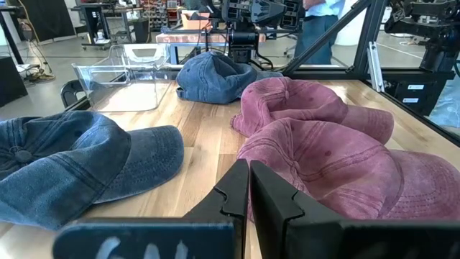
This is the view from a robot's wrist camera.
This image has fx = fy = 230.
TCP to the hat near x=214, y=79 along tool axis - 44.7 centimetres
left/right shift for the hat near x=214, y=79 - left by 5.2 centimetres
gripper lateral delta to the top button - left by 28.3 centimetres
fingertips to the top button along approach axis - 17.4 centimetres
